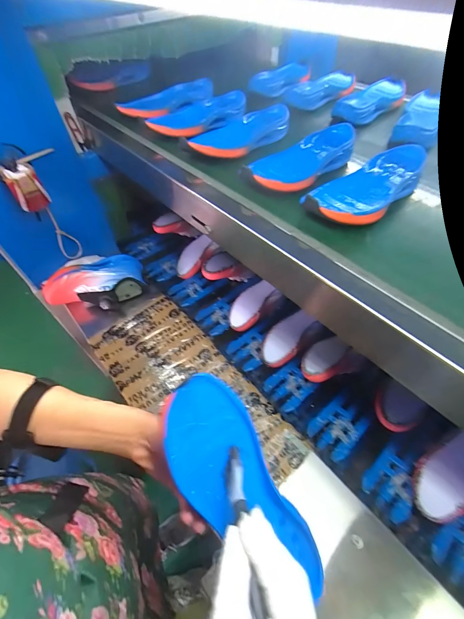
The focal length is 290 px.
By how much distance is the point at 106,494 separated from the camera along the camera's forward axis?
1.565 feet

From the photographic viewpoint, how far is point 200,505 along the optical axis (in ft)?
0.986

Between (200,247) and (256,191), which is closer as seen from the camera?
(256,191)

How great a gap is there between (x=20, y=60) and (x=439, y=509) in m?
1.204

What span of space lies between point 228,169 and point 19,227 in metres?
0.585

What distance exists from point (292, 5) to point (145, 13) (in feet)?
1.446

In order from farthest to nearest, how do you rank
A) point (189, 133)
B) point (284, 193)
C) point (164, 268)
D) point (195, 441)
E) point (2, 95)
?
point (164, 268) → point (2, 95) → point (189, 133) → point (284, 193) → point (195, 441)

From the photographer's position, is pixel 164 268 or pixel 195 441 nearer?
pixel 195 441

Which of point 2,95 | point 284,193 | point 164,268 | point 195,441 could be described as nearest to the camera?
point 195,441

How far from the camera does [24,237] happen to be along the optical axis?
78.3 cm

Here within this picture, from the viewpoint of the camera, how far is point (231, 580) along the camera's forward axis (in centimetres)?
21.8

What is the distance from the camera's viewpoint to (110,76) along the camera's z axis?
0.831m

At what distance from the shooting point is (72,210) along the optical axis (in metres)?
0.869

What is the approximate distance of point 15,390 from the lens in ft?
1.100

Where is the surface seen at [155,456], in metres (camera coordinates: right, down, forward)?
(-0.092, 0.177, 0.345)

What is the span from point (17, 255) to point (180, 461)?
0.816 metres

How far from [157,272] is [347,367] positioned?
0.643m

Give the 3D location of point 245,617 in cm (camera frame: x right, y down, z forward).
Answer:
(0.9, 21.9, 20.4)

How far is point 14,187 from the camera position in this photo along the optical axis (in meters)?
0.641

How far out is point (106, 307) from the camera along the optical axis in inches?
30.89

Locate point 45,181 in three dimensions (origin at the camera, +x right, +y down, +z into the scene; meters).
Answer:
(-0.509, -0.350, 0.782)

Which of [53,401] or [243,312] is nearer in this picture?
[53,401]

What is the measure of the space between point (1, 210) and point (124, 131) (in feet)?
1.186
